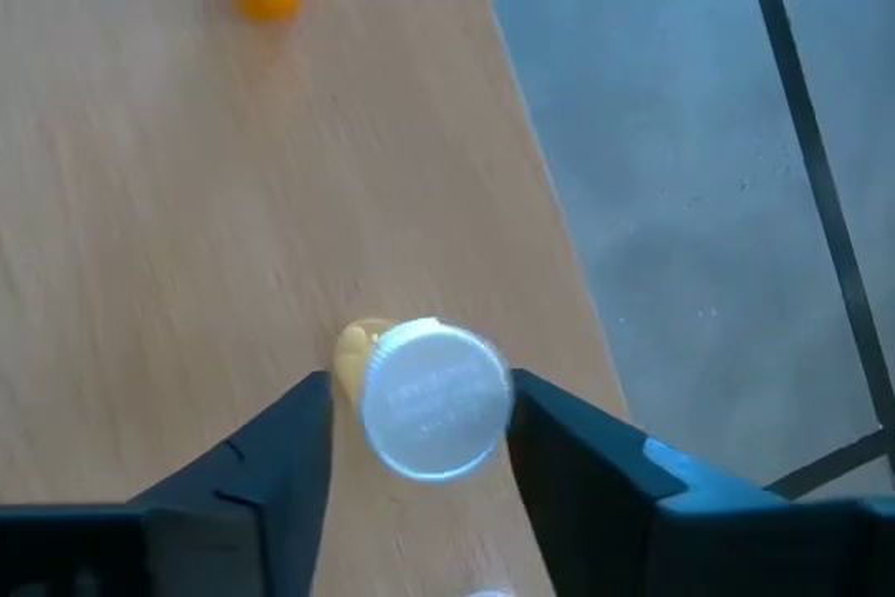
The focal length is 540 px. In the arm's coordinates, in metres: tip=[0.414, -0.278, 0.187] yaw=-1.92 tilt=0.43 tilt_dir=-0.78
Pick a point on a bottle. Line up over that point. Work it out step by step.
Bottle: at (421, 373)
Spot straight below the gripper: (427, 390)
Error right in the picture ≈ -0.007 m
Error up in the picture ≈ 0.005 m
Picture right, in the arm's axes = (cos(yaw), sin(yaw)) = (cos(-1.92), sin(-1.92)) = (-0.342, -0.940)
Picture up, in the arm's axes = (-sin(yaw), cos(yaw)) = (0.940, -0.342)
Move = error right × picture right + error up × picture up = -0.007 × (-0.342, -0.940) + 0.005 × (0.940, -0.342) = (0.007, 0.005) m
New position = tip + move = (0.414, -0.278) + (0.007, 0.005) = (0.421, -0.273) m
Length of the move = √(0.007² + 0.005²) = 0.009 m
Lined up already (within 0.02 m)? 0.009 < 0.02, so yes
